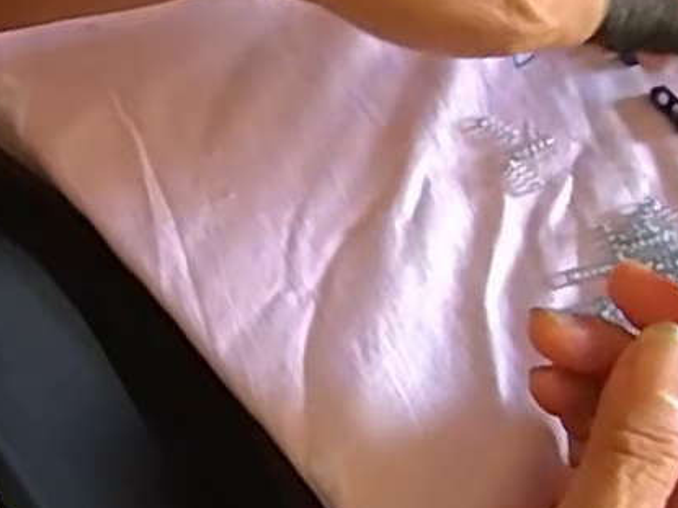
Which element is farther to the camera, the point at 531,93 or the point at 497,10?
the point at 531,93

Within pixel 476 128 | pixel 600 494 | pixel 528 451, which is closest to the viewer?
pixel 600 494

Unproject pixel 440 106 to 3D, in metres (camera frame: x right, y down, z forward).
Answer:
(0.033, -0.047, 0.334)

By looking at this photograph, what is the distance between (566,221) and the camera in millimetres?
322

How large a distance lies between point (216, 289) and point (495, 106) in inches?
4.19

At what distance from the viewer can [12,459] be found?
0.277 meters

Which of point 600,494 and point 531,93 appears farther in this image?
point 531,93

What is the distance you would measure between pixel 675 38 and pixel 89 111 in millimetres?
182

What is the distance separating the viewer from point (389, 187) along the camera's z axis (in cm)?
32.7

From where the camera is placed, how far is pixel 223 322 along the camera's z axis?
31.9 cm

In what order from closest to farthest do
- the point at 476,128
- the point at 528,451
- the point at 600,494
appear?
1. the point at 600,494
2. the point at 528,451
3. the point at 476,128

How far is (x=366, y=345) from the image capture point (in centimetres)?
31.2

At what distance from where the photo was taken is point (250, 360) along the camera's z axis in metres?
0.314

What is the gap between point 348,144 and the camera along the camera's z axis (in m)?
0.334

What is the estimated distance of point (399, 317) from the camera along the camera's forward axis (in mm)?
314

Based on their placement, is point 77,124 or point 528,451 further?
point 77,124

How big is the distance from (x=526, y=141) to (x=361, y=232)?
0.061 m

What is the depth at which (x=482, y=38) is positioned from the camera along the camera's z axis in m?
0.254

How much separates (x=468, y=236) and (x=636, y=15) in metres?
0.087

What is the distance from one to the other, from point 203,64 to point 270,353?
3.89 inches

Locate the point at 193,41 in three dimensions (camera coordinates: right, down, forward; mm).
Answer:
(-48, -70, 345)

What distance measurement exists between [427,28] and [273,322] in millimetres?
107

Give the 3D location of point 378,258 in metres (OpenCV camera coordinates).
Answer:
(0.012, 0.001, 0.321)
